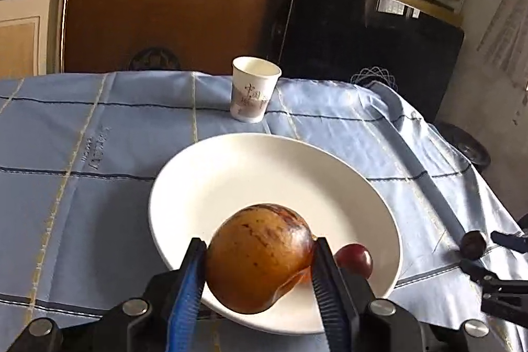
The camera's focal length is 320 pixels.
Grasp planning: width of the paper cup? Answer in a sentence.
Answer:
Width-wise, the paper cup comes in at 6.0 centimetres.
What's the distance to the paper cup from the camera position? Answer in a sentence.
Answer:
Relative to the camera, the paper cup sits at a depth of 43.6 centimetres.
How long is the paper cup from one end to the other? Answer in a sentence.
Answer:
Judging from the image, the paper cup is about 10.3 centimetres long.
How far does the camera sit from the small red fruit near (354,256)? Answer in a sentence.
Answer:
The small red fruit near (354,256) appears at a camera distance of 27.3 centimetres.
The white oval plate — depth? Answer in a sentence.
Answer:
Along the camera's viewing axis, the white oval plate is 36.7 centimetres out.
